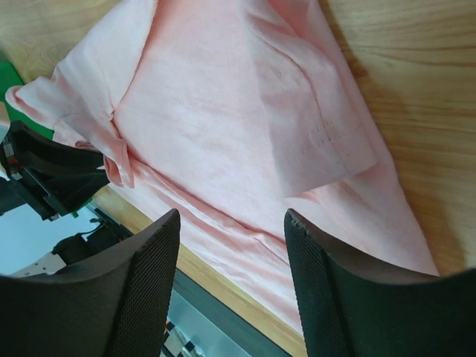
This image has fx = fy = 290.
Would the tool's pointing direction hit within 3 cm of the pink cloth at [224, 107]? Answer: Yes
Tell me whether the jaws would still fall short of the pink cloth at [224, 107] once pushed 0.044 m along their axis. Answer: Yes
